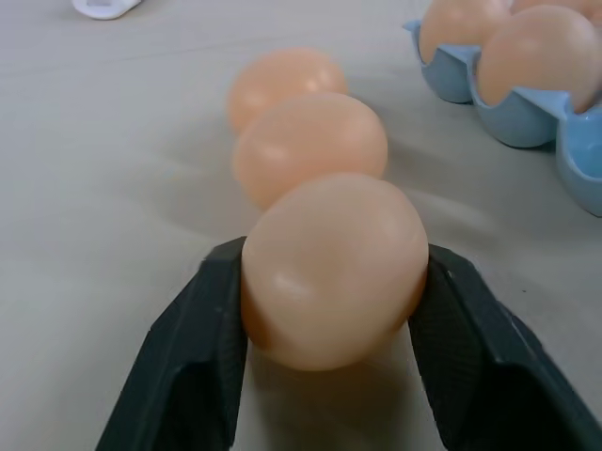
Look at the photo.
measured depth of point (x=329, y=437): 0.081 metres
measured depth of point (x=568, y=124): 0.119 metres
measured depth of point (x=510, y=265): 0.111 metres
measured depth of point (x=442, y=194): 0.133 metres
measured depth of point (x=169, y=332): 0.064 metres
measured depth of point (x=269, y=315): 0.073 metres
